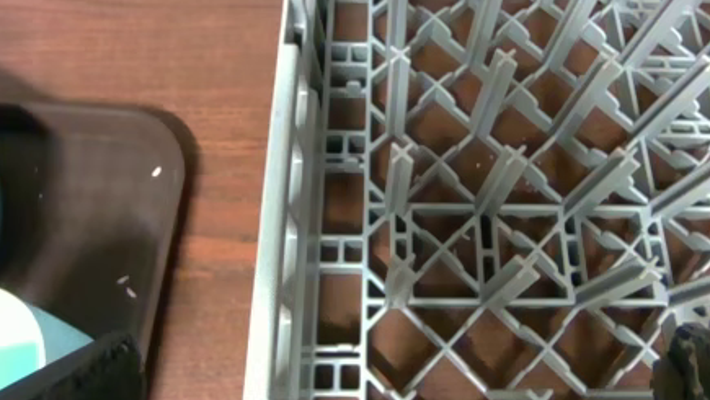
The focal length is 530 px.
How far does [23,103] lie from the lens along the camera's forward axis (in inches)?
13.48

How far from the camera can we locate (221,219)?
0.330 m

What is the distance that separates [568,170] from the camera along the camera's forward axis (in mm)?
326

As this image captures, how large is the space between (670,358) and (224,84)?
0.326m

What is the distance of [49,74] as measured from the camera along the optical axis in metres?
0.370

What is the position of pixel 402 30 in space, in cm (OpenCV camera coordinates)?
(2.8, -10.1, 30.9)

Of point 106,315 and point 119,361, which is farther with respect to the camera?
point 106,315

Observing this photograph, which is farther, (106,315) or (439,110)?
(439,110)

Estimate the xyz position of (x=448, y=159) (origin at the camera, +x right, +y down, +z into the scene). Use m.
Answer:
(0.056, -0.025, 0.315)

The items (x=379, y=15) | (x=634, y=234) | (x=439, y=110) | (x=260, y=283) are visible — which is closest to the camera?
(x=260, y=283)

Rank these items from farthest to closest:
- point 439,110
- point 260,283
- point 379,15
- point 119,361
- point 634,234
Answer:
point 379,15, point 439,110, point 634,234, point 260,283, point 119,361

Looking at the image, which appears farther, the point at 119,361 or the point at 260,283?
the point at 260,283

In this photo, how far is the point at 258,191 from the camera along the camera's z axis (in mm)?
335

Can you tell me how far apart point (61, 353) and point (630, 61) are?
1.167 feet

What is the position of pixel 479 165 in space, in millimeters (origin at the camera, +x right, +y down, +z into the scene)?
(78, -22, 325)

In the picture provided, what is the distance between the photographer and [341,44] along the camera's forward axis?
350 millimetres

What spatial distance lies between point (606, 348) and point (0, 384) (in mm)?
304

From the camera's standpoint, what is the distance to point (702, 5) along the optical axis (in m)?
0.363

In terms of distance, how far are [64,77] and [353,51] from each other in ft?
0.645

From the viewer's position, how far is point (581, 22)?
0.301m

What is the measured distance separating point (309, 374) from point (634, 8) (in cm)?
32.3

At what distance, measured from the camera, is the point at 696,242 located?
29.6 centimetres

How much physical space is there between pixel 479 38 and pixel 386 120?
7.8cm
